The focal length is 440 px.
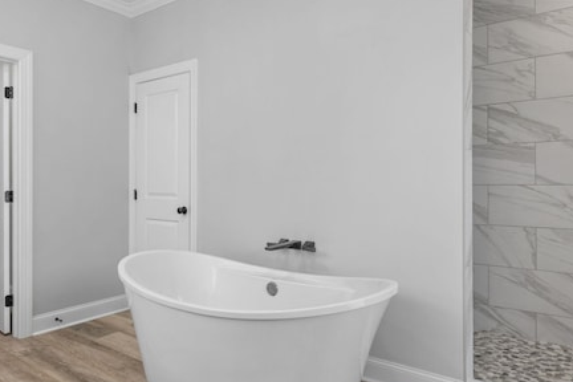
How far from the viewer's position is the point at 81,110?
3.44 m

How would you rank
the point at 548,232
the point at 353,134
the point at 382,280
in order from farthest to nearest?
the point at 548,232, the point at 353,134, the point at 382,280

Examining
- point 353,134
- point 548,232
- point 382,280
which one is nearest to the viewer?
point 382,280

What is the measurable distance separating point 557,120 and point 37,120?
143 inches

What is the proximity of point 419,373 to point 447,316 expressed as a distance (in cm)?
35

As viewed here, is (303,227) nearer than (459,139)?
No

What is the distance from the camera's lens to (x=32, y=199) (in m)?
3.13

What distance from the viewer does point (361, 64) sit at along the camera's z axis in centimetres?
255

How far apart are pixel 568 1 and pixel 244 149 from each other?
235 centimetres

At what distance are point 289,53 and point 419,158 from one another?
109 cm

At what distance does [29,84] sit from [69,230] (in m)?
1.12

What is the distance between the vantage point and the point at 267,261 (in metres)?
2.99

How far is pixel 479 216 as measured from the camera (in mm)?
3336

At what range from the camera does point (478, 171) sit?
3.34 m

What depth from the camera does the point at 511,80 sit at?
127 inches

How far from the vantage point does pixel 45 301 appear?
324 centimetres

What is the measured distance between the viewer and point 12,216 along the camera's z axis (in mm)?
3090

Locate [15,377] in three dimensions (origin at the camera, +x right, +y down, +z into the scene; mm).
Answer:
(-1542, 1058, 2441)

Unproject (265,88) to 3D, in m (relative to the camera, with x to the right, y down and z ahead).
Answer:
(-0.14, -0.69, 2.95)

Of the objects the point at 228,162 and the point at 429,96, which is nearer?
the point at 429,96

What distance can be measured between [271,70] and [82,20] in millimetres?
1693

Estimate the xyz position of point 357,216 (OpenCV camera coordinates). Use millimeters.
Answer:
(404, 148, 2576)

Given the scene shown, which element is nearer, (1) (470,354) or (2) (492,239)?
(1) (470,354)
